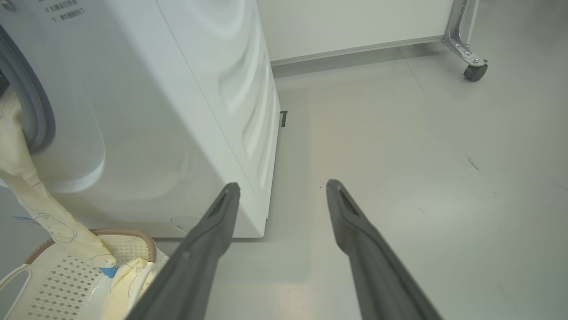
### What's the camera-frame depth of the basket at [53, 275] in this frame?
That's 0.401 metres.

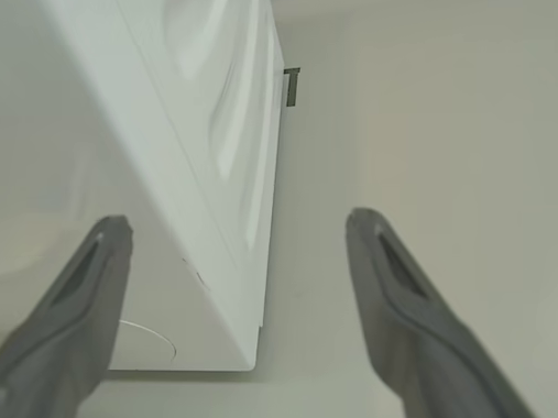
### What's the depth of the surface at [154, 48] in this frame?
That's 0.290 metres.

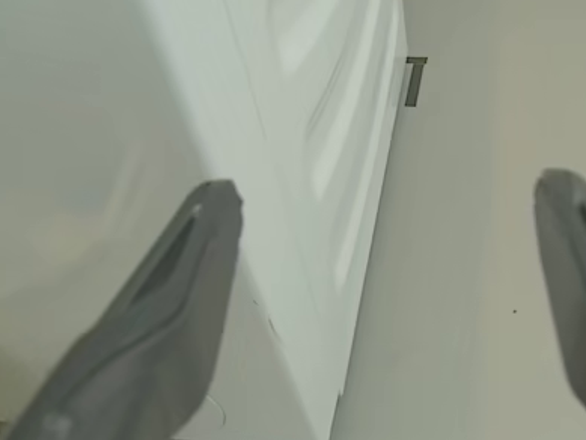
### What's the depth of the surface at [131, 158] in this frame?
That's 0.303 metres.

